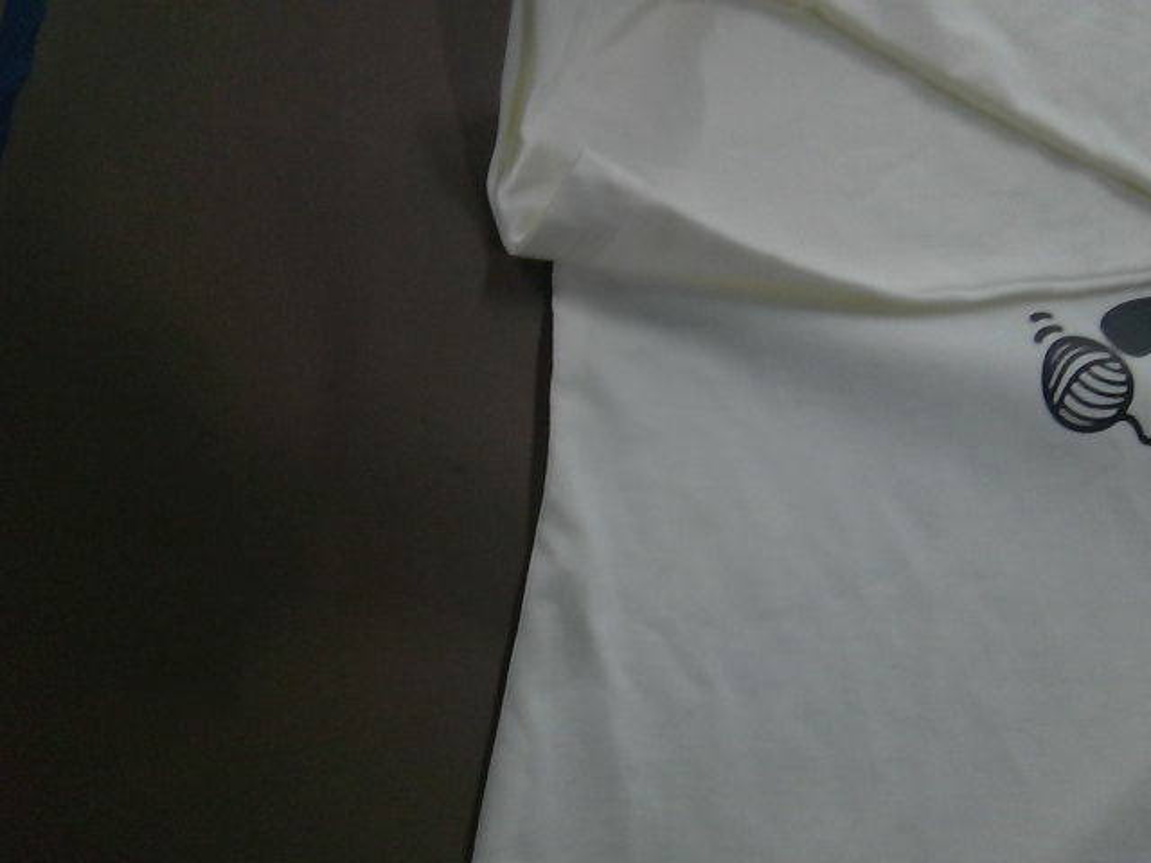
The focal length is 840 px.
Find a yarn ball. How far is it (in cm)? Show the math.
Position in the image: (1088, 385)
Edges: (1073, 430), (1099, 342)
Span in pixels = √((1099 - 1073)² + (430 - 342)²) = 92 px
True span ≈ 2.9 cm
Depth = focal length × true span / span in pixels = 840 × 2.9 / 92 = 26.5 cm
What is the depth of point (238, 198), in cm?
22.1
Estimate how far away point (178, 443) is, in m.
0.211
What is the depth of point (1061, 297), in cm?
25.7
